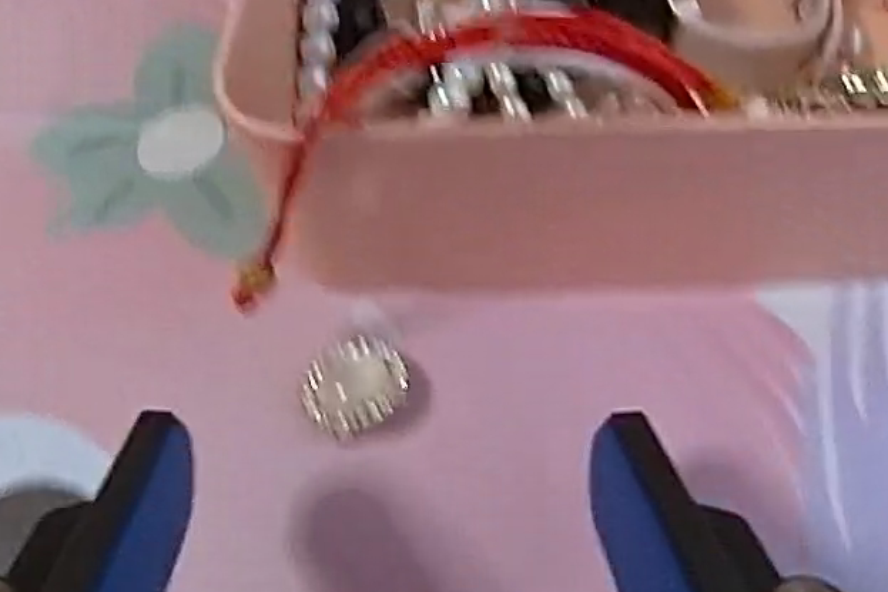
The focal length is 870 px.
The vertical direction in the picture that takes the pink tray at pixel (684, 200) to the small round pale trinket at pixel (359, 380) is down.
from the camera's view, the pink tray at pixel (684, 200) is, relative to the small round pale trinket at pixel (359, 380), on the right.
